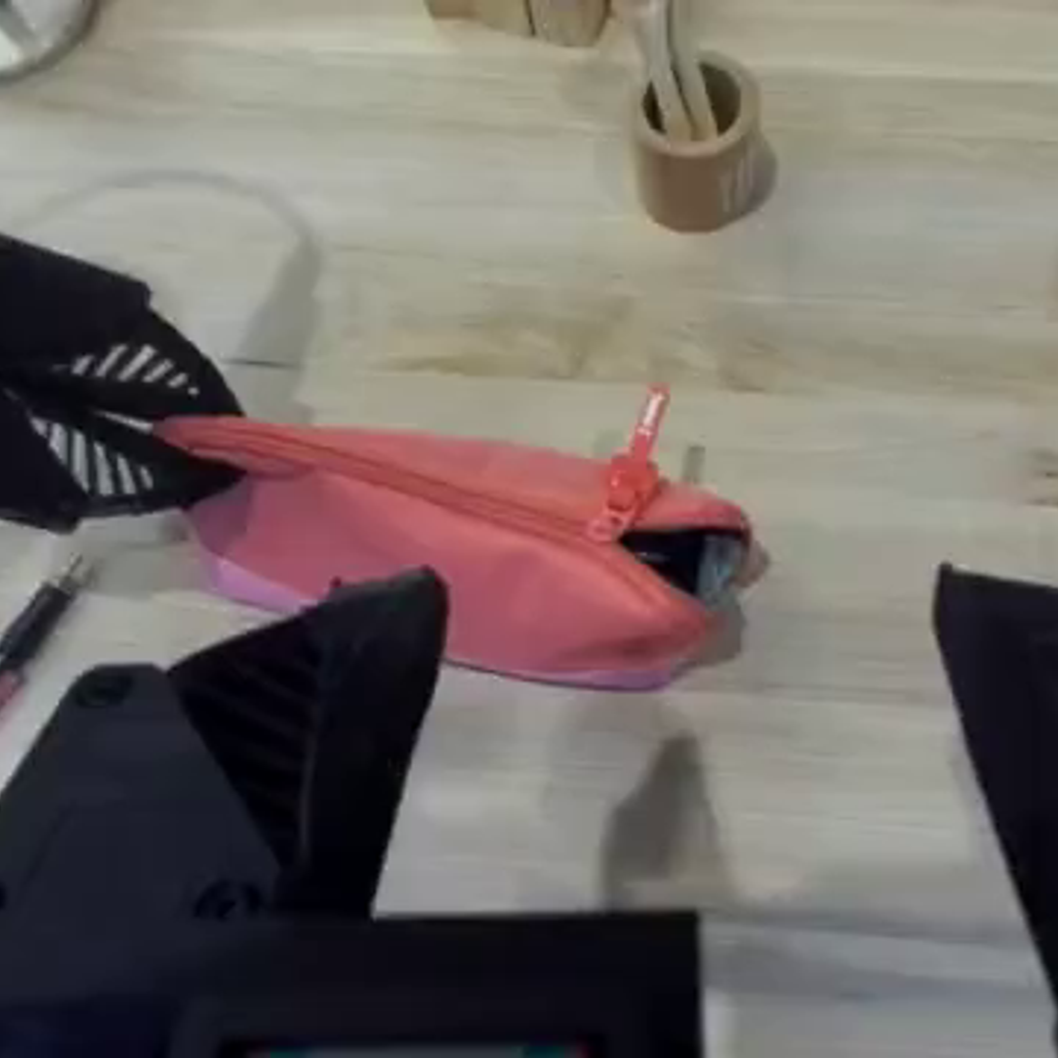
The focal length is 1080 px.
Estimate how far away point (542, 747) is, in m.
0.436
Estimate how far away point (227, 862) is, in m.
0.111
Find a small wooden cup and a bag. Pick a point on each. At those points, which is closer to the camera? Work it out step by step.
Small wooden cup: at (706, 177), depth: about 47.8 cm
Bag: at (589, 556), depth: about 37.5 cm
Compare the depths: 37.5 < 47.8
Closer: bag
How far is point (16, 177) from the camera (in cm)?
54.1
